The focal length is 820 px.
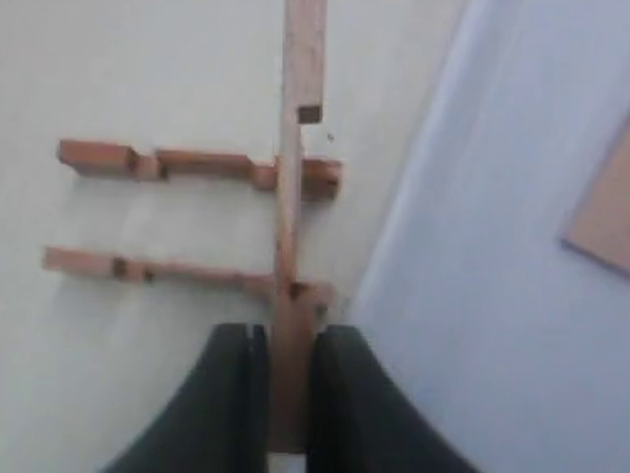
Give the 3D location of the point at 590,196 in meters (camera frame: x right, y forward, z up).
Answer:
(0.076, 0.230, 0.011)

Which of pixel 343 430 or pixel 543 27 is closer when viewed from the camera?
pixel 343 430

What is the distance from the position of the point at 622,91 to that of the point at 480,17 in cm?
4.5

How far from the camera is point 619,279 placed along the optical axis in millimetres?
230

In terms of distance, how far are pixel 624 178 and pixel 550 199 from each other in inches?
0.81

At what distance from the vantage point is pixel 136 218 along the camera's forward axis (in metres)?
0.235

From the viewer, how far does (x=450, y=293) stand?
230 mm

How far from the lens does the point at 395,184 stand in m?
0.233

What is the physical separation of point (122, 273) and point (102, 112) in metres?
0.048

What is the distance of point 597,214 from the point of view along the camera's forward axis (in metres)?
0.229

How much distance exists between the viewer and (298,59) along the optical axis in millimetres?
121

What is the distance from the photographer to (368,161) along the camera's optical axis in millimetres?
236

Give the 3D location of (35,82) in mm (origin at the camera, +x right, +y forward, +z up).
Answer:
(-82, 241, 45)

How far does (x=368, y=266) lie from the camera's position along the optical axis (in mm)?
226

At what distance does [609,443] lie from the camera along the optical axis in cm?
22.5

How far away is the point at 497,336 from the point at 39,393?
0.128m

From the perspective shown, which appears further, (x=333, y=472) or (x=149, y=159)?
(x=149, y=159)

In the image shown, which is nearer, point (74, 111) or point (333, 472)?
point (333, 472)

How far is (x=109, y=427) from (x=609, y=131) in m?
0.162

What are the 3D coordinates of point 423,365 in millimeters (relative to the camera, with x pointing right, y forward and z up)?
(30, 228, -35)

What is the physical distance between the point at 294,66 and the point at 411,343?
4.90 inches
